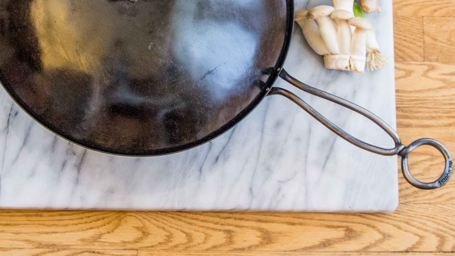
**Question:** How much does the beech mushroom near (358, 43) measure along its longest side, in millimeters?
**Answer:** approximately 66 mm

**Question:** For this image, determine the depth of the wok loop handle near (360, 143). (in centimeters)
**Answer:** approximately 67.7 cm

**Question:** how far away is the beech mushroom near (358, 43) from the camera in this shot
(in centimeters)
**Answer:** approximately 78.4 cm

